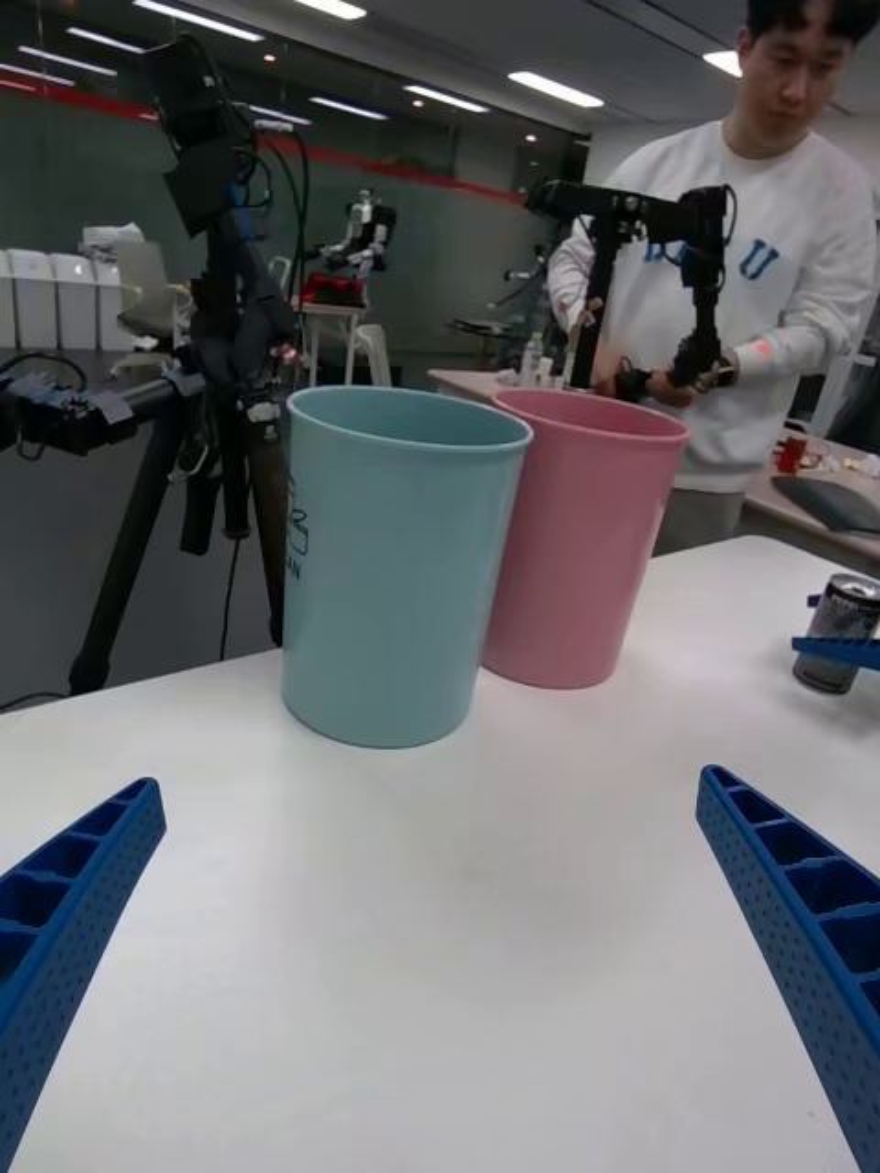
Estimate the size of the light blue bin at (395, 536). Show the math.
Real size ≈ 24.5 cm
Edges: (403, 745), (410, 391)
Apparent size = √((410 - 403)² + (745 - 391)²) = 354 px
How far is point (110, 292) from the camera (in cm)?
401.9
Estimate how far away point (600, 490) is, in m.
0.496
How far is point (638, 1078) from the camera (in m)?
0.306
